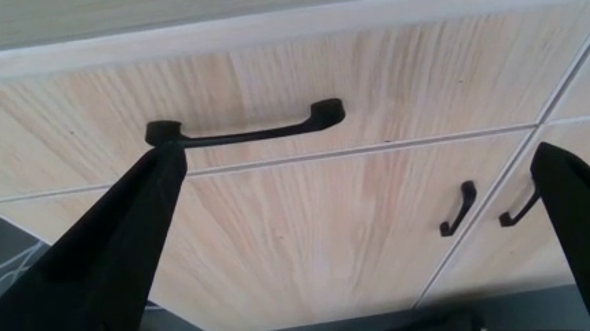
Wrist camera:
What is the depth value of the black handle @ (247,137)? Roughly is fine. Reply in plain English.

The black handle @ (247,137) has a depth from the camera of 30 centimeters.

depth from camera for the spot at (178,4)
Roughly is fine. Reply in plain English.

The depth of the spot at (178,4) is 23 centimeters.

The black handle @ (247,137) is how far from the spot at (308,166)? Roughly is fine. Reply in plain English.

Taking depth into account, the spot at (308,166) and the black handle @ (247,137) are 9 centimeters apart.

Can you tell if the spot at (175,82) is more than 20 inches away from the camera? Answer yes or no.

No

